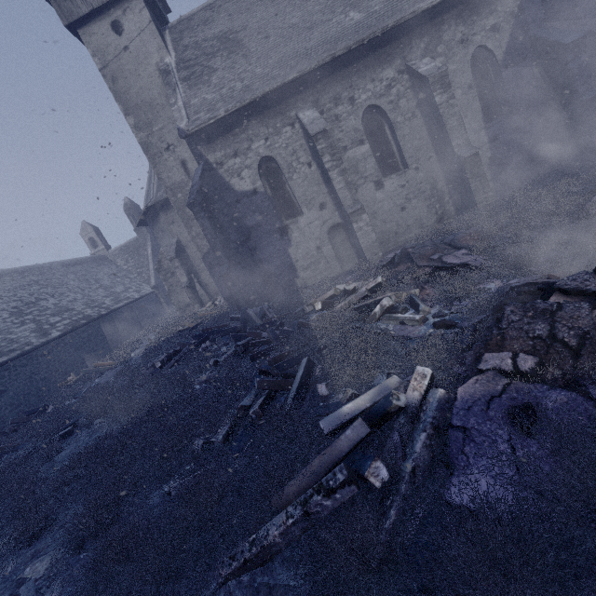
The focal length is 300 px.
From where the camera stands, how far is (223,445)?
4230 mm

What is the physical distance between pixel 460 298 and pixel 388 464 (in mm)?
3599

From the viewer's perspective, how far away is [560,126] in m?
11.1

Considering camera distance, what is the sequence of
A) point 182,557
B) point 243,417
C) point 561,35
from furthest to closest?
point 561,35 → point 243,417 → point 182,557

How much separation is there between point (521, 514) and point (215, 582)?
261 cm

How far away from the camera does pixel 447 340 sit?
165 inches

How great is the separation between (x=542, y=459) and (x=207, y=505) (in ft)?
10.7

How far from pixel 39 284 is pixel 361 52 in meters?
25.7

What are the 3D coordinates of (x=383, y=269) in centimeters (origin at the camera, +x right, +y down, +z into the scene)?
(241, -80, 844)

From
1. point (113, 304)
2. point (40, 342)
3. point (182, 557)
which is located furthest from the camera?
point (113, 304)

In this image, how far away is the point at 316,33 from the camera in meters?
11.1

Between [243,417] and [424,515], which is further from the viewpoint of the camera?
[243,417]

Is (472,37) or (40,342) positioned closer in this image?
(472,37)

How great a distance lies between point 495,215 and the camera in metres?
8.62

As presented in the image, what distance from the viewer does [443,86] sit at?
10.0 meters

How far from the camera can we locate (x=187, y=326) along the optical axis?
1519cm

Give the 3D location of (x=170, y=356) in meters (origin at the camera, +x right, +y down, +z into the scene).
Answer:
(-4.37, 2.00, 10.25)

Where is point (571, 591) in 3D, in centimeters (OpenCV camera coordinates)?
(139, 150, 152)

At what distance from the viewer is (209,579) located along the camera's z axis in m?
2.77

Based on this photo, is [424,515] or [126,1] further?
[126,1]

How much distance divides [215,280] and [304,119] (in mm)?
8188

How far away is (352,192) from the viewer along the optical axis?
417 inches

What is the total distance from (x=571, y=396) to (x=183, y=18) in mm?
19351
